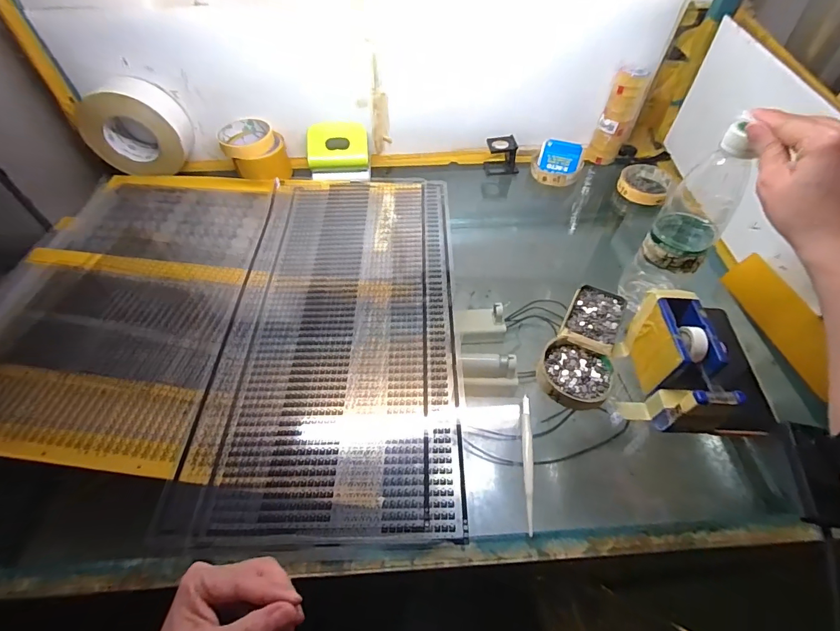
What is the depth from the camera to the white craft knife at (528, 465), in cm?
40.0
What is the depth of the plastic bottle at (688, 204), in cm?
44.2
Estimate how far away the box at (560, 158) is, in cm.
67.1
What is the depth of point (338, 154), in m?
0.646
